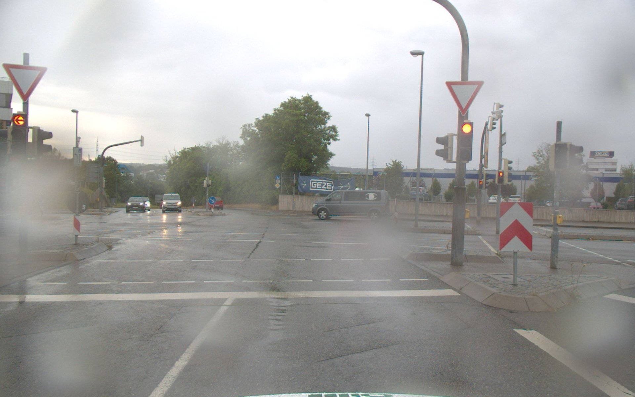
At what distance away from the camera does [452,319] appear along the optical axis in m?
8.46

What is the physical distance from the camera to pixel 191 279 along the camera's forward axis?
9691 millimetres

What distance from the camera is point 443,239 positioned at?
8.52 meters

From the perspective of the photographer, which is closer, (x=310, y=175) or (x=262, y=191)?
(x=310, y=175)

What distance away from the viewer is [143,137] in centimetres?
4748

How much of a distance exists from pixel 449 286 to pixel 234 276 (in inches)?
153

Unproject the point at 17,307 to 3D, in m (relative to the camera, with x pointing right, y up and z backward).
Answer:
(-4.20, -1.46, -7.35)

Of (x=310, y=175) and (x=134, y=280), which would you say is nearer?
(x=134, y=280)

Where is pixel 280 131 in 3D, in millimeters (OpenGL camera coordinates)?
(-4536, 6472, -57088)

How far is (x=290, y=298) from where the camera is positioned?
7.81 m

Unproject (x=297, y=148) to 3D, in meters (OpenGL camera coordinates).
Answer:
(-2.63, 4.60, -54.74)

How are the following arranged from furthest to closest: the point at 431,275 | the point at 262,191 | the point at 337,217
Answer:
1. the point at 262,191
2. the point at 337,217
3. the point at 431,275

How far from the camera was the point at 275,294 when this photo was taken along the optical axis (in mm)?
8141

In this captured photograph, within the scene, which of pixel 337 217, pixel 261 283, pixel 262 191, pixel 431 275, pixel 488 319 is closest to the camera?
pixel 488 319

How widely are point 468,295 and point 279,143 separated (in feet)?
166

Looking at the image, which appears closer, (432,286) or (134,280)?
(432,286)

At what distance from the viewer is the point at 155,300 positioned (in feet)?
25.5

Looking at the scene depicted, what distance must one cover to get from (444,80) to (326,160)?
4392 cm

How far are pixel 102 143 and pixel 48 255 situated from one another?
268cm

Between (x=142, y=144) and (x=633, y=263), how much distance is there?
4171cm

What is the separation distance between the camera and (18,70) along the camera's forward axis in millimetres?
11122

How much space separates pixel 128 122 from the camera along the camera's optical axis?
1214 centimetres

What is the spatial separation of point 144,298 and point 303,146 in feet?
157
